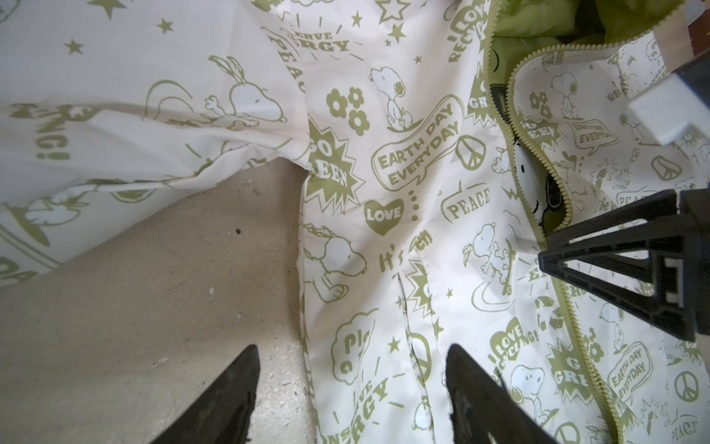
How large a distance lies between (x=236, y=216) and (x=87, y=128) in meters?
0.070

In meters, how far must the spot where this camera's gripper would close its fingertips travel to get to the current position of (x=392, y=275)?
0.068

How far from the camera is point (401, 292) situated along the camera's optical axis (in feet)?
0.562

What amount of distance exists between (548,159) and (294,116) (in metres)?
0.223

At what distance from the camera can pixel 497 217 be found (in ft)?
0.719

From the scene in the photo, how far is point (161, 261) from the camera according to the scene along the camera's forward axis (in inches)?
5.26

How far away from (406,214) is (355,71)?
10.2cm

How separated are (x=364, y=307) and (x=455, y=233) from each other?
94 millimetres

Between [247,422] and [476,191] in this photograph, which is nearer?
[247,422]

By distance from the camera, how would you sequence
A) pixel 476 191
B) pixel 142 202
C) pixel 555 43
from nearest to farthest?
pixel 142 202 → pixel 476 191 → pixel 555 43

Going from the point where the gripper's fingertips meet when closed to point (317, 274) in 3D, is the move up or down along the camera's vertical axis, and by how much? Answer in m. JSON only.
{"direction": "up", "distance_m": 0.020}

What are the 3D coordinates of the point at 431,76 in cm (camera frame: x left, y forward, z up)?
(-6.1, 19.4, 10.5)

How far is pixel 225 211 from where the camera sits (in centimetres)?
14.7

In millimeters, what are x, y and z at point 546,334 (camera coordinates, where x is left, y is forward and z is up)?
(-172, 221, -95)

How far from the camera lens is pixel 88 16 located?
123mm

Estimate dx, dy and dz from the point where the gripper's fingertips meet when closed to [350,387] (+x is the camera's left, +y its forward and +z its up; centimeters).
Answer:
(0.2, 4.9, -4.1)

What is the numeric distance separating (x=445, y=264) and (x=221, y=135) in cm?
16.4

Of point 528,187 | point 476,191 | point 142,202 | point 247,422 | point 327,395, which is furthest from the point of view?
point 528,187

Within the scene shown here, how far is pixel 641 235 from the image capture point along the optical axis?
146 millimetres

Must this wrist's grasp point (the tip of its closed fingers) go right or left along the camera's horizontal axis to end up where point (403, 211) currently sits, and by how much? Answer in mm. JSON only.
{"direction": "right", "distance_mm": 34}

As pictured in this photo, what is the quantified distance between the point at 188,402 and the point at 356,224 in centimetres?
12.9

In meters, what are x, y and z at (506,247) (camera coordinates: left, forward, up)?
(-0.134, 0.218, -0.023)

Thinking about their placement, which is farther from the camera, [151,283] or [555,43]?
[555,43]

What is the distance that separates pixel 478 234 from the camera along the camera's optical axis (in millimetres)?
208

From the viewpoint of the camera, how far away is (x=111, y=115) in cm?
10.5

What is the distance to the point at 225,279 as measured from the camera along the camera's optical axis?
0.142 meters
